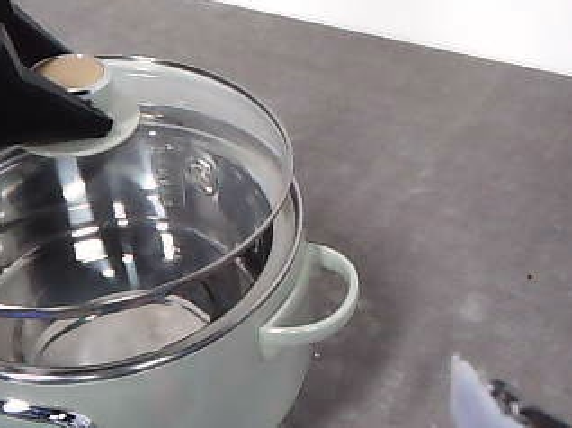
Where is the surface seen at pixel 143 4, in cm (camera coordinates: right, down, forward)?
(-16.9, -24.8, 95.5)

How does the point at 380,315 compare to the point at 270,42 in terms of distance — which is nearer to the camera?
the point at 380,315

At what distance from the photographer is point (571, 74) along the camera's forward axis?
803mm

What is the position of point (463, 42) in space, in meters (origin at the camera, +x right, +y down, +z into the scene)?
(0.176, -0.172, 0.841)

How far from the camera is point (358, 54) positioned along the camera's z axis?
2.775ft

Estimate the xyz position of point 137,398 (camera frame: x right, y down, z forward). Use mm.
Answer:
(-70, 87, 376)

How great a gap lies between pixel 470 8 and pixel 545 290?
34.1cm

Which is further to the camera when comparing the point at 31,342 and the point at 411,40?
the point at 411,40

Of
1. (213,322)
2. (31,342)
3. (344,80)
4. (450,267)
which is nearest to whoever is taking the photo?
(213,322)

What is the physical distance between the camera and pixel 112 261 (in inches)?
21.67

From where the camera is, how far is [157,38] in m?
0.888

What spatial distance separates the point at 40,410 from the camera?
0.370 metres

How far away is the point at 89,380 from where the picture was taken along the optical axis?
364 millimetres

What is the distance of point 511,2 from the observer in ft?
2.605

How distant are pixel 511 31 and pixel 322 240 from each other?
0.323 m

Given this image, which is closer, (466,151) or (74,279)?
(74,279)

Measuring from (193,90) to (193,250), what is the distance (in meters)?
0.110

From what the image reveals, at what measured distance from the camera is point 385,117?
75.6 cm

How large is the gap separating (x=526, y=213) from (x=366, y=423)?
0.239 m

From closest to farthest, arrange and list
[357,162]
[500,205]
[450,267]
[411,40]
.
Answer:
[450,267] → [500,205] → [357,162] → [411,40]

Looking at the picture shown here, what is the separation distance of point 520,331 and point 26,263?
33.3cm

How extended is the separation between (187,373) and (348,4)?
0.589 m

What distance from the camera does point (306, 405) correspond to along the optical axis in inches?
20.29
